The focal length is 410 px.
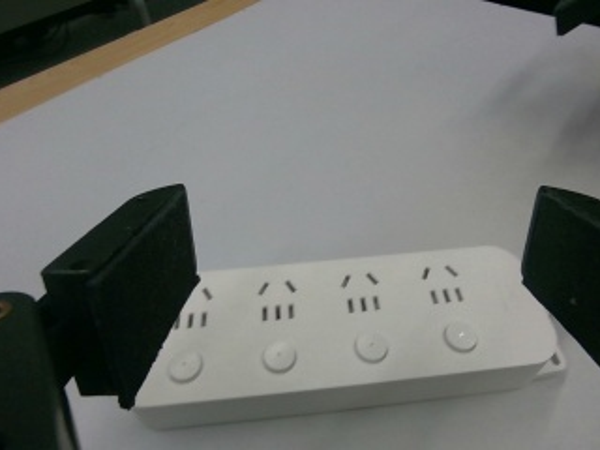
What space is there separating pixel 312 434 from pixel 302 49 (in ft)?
1.30

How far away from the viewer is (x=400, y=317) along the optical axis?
19.5 cm

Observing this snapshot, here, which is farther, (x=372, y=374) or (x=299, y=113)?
(x=299, y=113)

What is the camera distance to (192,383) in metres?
0.18

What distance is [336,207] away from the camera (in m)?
0.29

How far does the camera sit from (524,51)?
42.5 cm

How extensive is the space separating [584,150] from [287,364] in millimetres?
294

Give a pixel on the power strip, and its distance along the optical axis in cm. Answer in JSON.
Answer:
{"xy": [345, 327], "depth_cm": 19.3}

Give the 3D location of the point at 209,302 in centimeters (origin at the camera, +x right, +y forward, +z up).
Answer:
(-4.5, 20.8, -3.9)

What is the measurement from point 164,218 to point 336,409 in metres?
0.15

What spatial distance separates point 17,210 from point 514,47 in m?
0.50

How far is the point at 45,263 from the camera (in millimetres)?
275

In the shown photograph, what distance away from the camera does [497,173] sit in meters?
0.30

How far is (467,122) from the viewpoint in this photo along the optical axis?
34.6 centimetres

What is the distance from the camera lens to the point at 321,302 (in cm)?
20.3

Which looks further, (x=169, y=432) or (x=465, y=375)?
(x=169, y=432)

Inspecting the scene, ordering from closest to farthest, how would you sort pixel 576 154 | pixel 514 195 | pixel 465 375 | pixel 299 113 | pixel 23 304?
1. pixel 23 304
2. pixel 465 375
3. pixel 514 195
4. pixel 576 154
5. pixel 299 113

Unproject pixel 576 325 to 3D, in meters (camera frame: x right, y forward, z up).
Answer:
(0.058, 0.080, -0.021)
